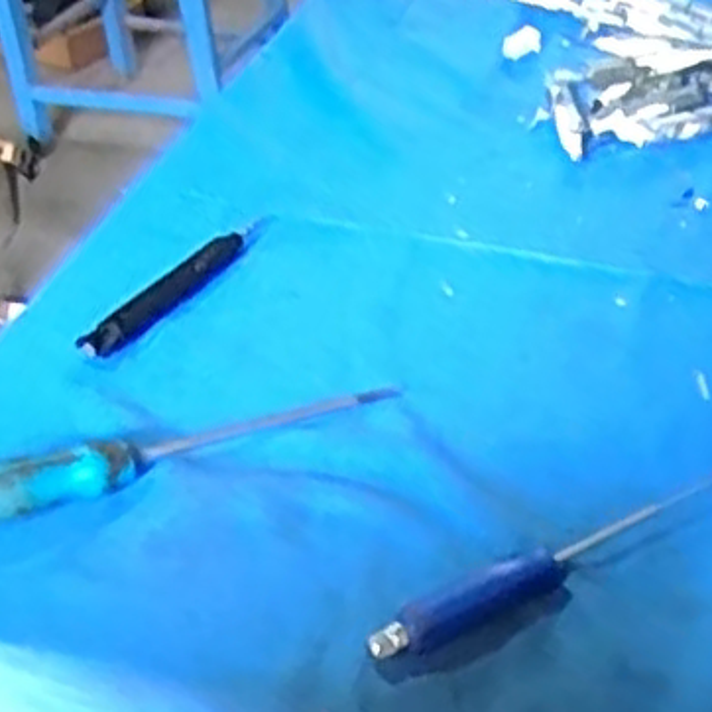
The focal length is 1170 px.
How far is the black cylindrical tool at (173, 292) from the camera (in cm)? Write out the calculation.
Opposite edges: (87, 353), (249, 232)
True size across the line of sight ≈ 12.5 cm
Size in the image = sqrt((249 - 87)^2 + (353 - 232)^2) = 202 px
Distance = focal length * true size / size in the image = 1170 * 12.5 / 202 = 72.4 cm
